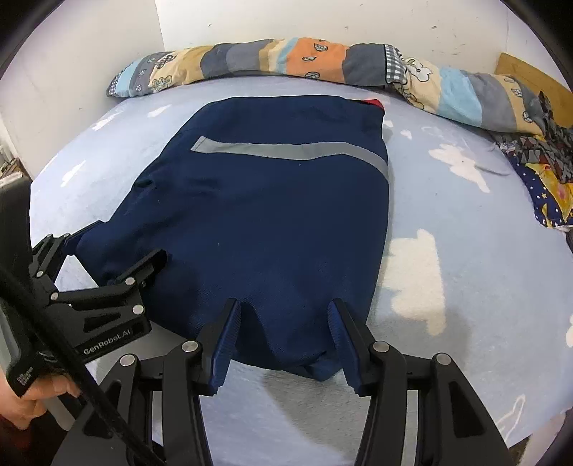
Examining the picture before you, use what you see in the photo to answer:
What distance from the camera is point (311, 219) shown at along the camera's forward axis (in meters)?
0.155

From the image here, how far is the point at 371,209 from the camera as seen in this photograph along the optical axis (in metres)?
0.164

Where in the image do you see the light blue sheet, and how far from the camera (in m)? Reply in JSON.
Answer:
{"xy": [447, 280], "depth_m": 0.166}

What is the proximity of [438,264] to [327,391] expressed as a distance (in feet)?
0.503

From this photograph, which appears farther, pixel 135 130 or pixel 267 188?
pixel 135 130

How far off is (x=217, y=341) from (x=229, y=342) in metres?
0.010

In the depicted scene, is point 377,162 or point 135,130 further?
point 135,130

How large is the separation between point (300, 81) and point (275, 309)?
634 millimetres

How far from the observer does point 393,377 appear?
0.189ft

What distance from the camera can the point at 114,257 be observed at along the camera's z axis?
0.513 ft

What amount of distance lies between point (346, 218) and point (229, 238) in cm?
8.6

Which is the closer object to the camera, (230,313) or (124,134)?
(230,313)

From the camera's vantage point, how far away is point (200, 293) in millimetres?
138

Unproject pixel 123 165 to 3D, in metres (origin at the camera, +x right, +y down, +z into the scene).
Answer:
(-0.292, -0.148, 0.305)

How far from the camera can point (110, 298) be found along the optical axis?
4.18 inches

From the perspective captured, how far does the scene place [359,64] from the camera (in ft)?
1.347

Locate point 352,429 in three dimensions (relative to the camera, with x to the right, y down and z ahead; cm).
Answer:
(5.1, 13.2, 11.2)

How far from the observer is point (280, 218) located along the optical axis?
0.160 metres
